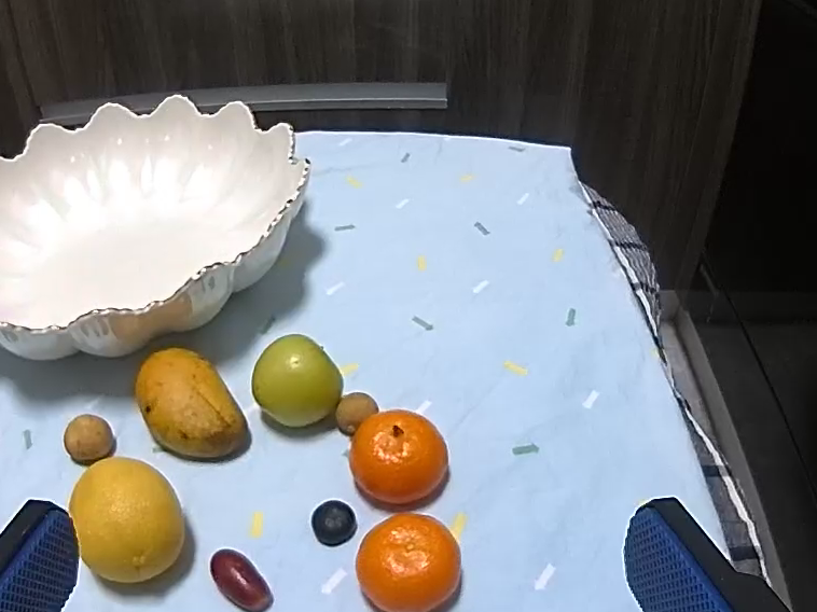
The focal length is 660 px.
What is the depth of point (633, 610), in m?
0.257
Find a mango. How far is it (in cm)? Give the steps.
Pixel: (188, 401)
Opposite edges: (149, 431), (224, 384)
Size in pixels = √((224 − 149)² + (431 − 384)²) = 89 px
Actual size ≈ 4.8 cm
Distance = focal length × actual size / size in pixels = 660 × 4.8 / 89 = 35.6 cm
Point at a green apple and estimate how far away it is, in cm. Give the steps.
Pixel: (295, 379)
Opposite edges: (297, 334), (297, 430)
Size in pixels = 430 − 334 = 96 px
Actual size ≈ 5.0 cm
Distance = focal length × actual size / size in pixels = 660 × 5.0 / 96 = 34.4 cm
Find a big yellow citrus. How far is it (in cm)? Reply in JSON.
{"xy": [126, 519], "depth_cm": 26.2}
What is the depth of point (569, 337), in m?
0.390
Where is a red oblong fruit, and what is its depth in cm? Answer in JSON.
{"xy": [241, 579], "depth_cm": 27.3}
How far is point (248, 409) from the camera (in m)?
0.368
